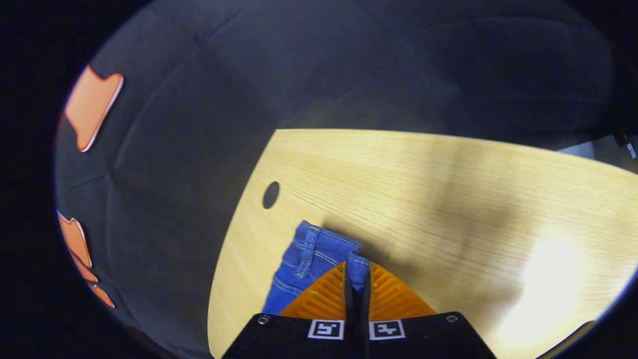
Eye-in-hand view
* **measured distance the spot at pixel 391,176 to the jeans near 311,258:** 4.7 inches.
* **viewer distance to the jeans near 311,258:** 6.7 inches.
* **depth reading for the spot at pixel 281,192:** 13.0 inches.
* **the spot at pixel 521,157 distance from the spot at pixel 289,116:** 17.6 inches.
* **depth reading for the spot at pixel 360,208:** 8.1 inches.
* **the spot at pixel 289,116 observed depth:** 18.0 inches.
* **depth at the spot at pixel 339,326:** 2.5 inches.
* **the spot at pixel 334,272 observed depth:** 4.9 inches.
